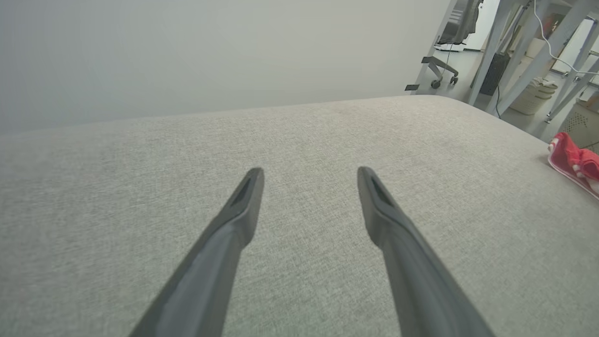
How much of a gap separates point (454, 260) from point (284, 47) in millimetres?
507

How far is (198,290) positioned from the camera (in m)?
0.058

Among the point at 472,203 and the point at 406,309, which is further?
the point at 472,203

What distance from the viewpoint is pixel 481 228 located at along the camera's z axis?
0.667 feet

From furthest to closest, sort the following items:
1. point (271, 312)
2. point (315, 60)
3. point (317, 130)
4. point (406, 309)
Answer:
1. point (315, 60)
2. point (317, 130)
3. point (271, 312)
4. point (406, 309)

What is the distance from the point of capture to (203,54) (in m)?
0.460

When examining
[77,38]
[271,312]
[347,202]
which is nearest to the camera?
[271,312]

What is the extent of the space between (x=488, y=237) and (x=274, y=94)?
0.509m

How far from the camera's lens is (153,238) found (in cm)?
15.0

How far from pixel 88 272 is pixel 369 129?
1.000 feet

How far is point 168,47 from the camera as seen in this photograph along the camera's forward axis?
0.427m

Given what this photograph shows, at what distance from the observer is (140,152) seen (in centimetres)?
21.4

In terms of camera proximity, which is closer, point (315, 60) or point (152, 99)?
point (152, 99)

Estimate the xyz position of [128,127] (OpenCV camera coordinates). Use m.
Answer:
(-0.189, -0.045, 0.253)

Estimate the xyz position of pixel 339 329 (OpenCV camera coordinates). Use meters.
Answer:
(0.022, 0.087, 0.129)

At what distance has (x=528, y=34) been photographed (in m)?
0.981

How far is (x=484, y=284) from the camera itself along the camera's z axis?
163 millimetres

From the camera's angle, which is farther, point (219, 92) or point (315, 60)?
point (315, 60)

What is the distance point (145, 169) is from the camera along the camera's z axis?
0.196m

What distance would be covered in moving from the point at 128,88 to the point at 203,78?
0.142 meters

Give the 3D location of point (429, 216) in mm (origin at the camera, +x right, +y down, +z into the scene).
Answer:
(112, 41, 203)

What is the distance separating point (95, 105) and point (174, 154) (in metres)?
0.370

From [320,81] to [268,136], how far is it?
1.352 feet
